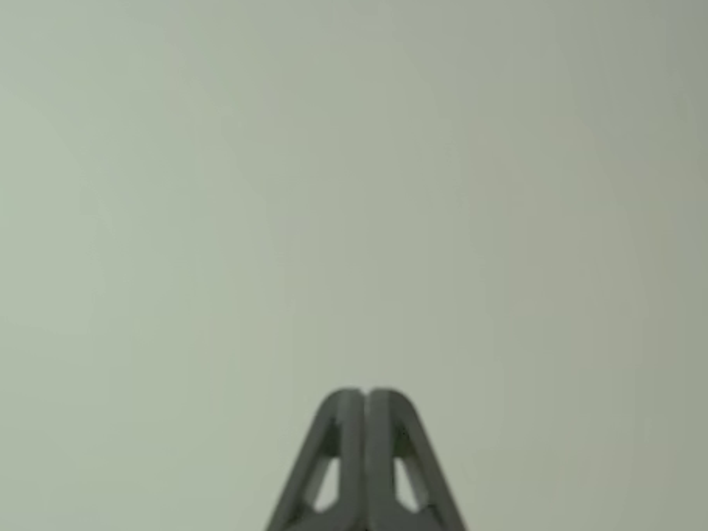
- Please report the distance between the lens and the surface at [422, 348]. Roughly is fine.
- 77 cm
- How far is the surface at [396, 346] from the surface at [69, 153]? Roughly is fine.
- 36 cm
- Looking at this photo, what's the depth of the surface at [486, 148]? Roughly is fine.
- 71 cm
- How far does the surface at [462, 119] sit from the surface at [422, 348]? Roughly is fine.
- 23 cm
